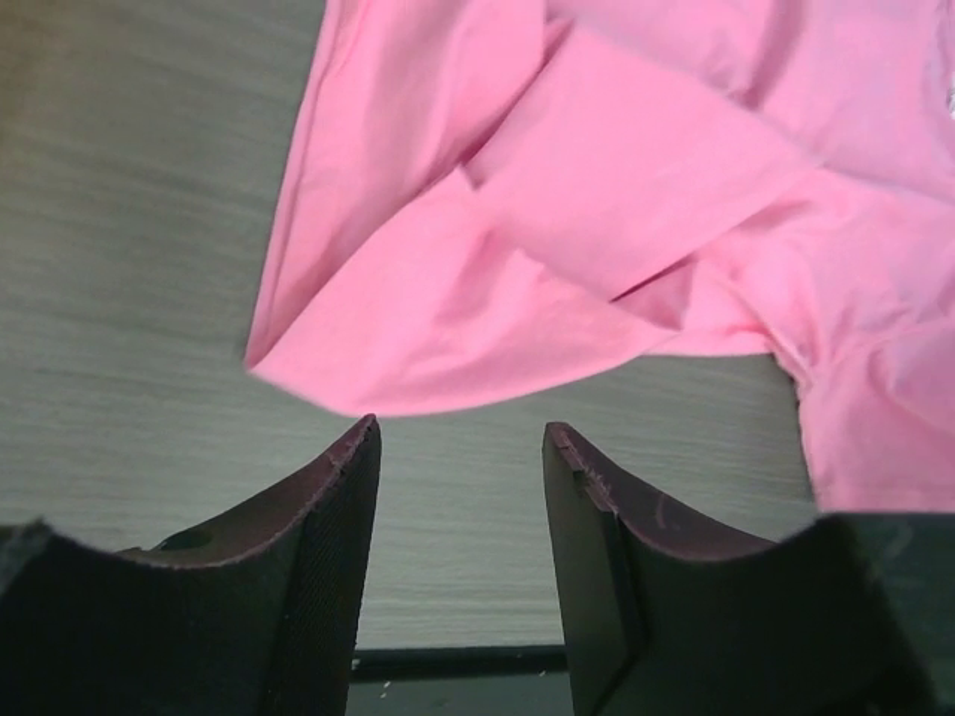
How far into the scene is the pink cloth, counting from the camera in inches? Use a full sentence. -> The z-distance from the camera to the pink cloth is 11.6 inches.
